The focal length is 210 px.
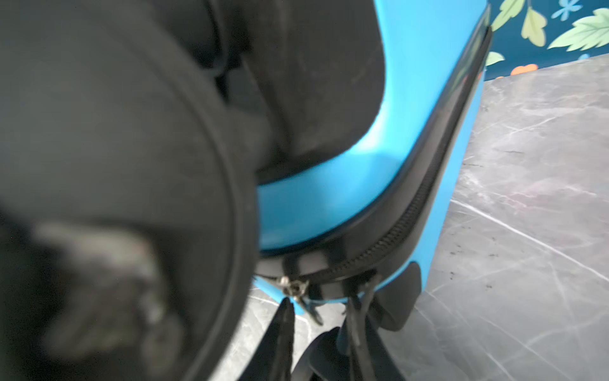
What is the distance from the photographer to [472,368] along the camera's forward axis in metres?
0.142

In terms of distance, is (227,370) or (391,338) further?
(227,370)

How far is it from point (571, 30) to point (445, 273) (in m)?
0.405

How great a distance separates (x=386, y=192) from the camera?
7.4cm

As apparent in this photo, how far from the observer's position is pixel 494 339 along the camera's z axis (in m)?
0.147

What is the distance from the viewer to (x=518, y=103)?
0.967 feet

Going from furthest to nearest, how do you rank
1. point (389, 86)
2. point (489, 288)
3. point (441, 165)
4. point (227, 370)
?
point (227, 370)
point (489, 288)
point (441, 165)
point (389, 86)

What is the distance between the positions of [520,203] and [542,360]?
0.401 ft

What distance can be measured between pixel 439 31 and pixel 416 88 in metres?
0.022

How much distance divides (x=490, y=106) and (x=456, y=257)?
240 millimetres

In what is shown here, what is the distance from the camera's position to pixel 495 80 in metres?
0.348

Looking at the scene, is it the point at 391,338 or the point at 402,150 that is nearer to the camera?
the point at 402,150

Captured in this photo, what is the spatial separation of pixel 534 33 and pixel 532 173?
26.1 cm

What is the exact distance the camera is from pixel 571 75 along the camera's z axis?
0.291 meters

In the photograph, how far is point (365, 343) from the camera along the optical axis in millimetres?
65

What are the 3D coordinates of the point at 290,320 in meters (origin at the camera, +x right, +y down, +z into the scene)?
(-0.011, 0.047, 0.079)

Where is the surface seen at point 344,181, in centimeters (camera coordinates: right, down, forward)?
(0.8, -0.1, 6.6)

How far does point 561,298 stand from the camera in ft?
0.486

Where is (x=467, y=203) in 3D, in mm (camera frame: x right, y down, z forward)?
(155, 20, 223)

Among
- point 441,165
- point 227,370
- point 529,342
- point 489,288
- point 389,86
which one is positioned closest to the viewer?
point 389,86

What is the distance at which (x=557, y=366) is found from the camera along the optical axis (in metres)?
0.129

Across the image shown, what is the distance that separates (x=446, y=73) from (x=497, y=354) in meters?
0.174
